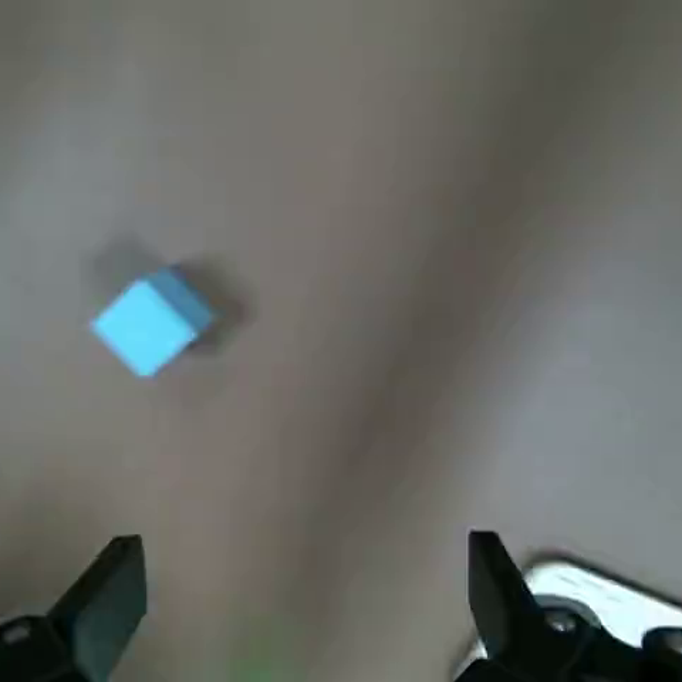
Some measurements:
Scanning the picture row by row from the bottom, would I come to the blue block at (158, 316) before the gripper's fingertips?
No.

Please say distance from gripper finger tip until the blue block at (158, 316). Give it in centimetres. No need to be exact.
32 centimetres in a straight line.

